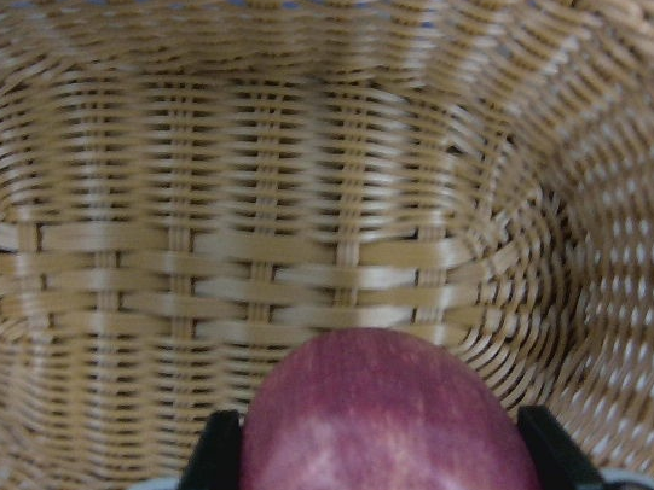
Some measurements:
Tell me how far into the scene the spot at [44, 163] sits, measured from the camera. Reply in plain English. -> 22.5 centimetres, roughly.
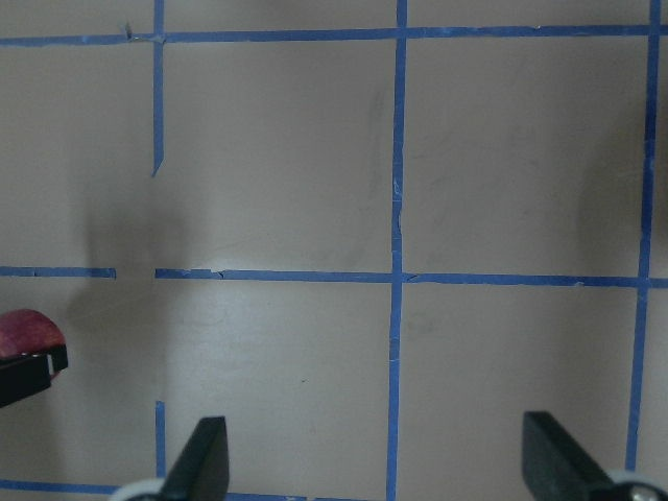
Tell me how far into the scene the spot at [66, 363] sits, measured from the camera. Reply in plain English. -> 42.9 centimetres, roughly.
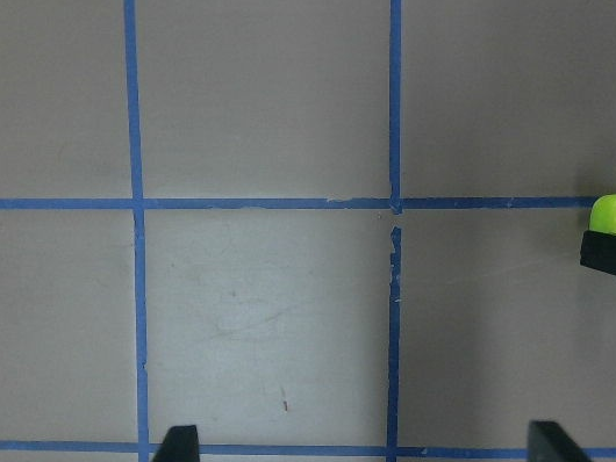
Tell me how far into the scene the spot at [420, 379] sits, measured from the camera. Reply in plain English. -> 50.4 centimetres, roughly.
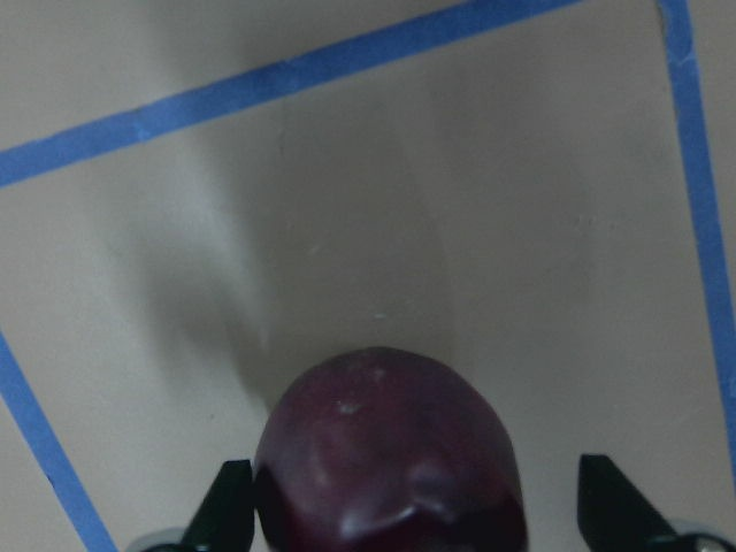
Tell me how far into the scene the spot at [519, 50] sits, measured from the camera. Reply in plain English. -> 16.1 centimetres, roughly.
